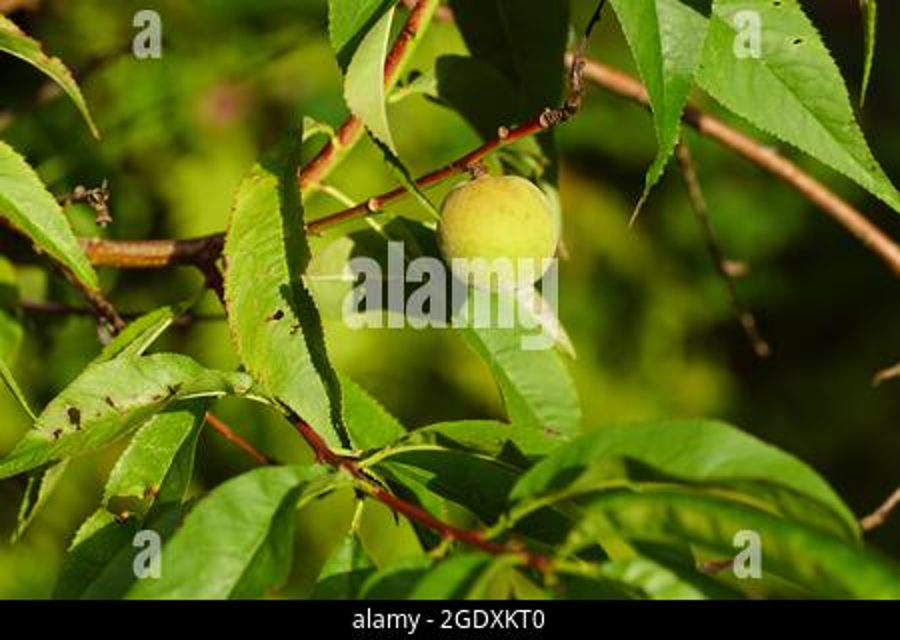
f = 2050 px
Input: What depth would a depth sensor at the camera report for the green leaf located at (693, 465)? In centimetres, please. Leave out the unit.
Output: 61.7
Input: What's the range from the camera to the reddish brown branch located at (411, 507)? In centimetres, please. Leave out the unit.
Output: 66.9
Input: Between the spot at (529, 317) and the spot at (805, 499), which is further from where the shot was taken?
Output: spot at (529, 317)
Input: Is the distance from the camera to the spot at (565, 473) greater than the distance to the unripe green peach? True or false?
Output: False.
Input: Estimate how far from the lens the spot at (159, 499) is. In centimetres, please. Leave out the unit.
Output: 72.4
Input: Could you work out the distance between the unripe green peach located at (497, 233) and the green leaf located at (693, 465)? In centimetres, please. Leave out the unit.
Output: 17.8
